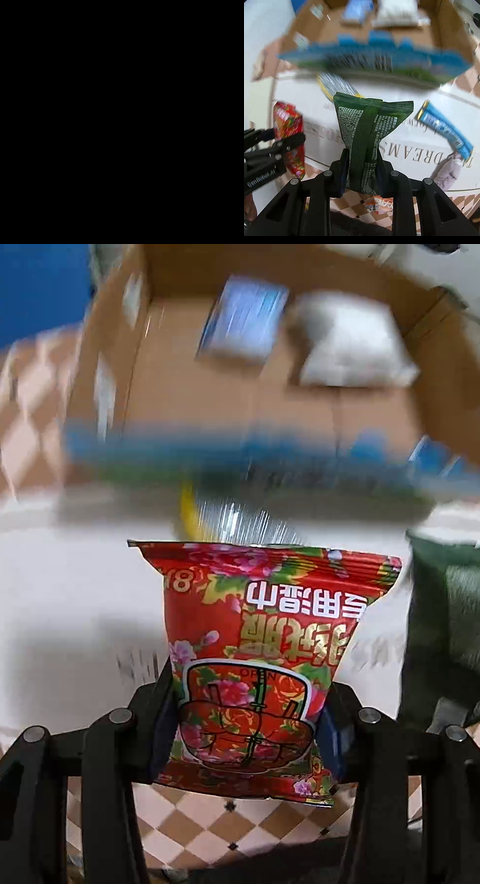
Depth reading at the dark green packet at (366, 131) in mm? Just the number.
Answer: 92
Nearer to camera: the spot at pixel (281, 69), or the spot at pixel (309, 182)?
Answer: spot at pixel (309, 182)
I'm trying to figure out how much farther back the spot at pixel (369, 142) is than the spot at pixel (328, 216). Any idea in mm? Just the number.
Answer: 54
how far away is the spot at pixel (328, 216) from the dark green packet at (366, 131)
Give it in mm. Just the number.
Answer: 70
